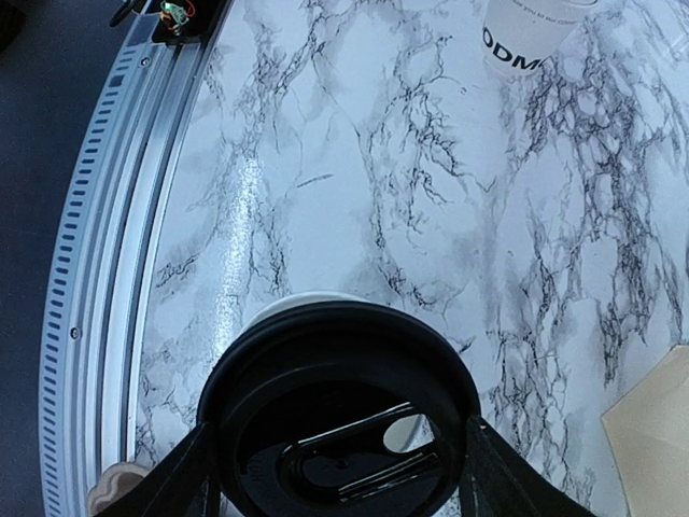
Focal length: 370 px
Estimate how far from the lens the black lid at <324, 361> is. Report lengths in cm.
8.5 cm

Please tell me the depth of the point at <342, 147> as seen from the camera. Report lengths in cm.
28.4 cm

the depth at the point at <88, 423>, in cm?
26.1 cm

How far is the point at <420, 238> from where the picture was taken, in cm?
26.8 cm

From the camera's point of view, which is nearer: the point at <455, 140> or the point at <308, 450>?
the point at <308, 450>

